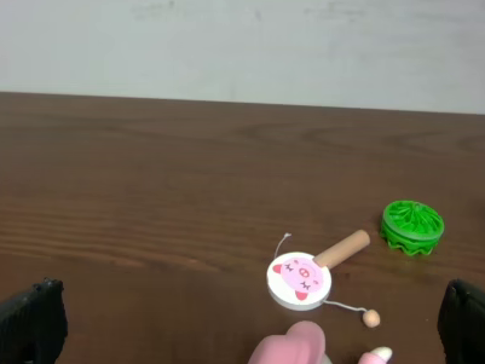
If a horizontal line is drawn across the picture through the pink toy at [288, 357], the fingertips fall above it.
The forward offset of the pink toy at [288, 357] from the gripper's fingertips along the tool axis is 67 mm.
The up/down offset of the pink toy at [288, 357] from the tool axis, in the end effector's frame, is 108 mm down.
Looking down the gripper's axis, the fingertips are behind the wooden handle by 204 mm.
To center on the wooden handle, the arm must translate right.
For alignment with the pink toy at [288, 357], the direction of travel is right.
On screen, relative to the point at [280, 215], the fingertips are lower.
